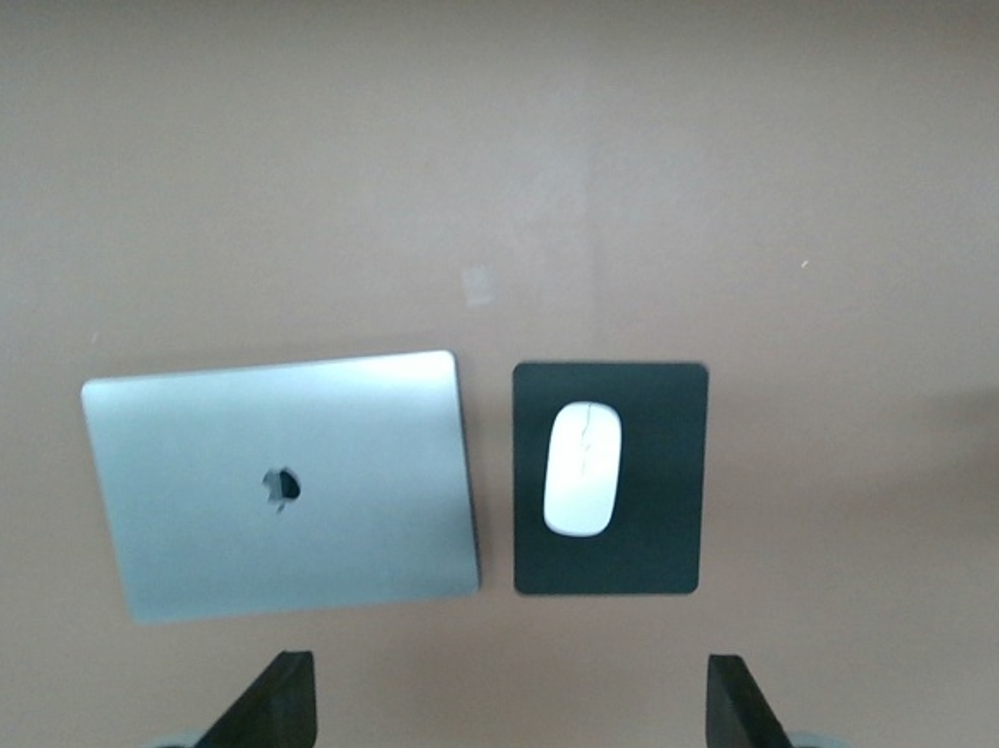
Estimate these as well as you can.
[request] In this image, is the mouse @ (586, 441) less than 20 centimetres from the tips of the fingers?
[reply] No.
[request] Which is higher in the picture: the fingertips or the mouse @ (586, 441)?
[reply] The mouse @ (586, 441).
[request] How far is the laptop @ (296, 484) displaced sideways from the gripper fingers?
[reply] 20.6 centimetres left.
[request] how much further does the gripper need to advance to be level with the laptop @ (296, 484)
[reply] Around 38.7 centimetres.
